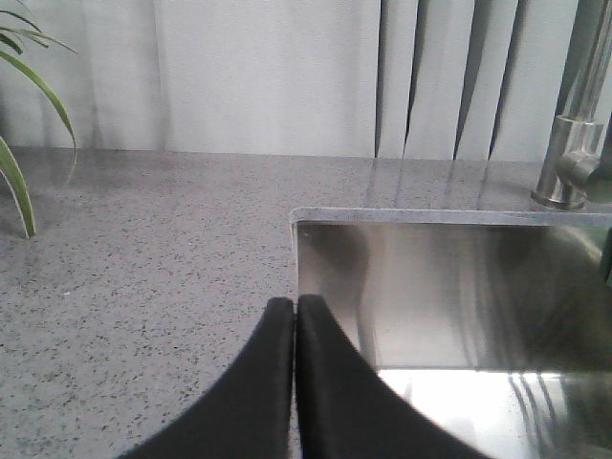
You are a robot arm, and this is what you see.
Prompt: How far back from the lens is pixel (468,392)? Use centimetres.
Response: It's about 52.8 centimetres away.

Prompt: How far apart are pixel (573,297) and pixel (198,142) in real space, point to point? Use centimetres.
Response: It's about 49.2 centimetres.

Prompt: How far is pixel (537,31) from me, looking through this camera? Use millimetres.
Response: About 592 millimetres from the camera.

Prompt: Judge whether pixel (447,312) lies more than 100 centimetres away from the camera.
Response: no

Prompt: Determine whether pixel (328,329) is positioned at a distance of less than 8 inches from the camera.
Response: yes

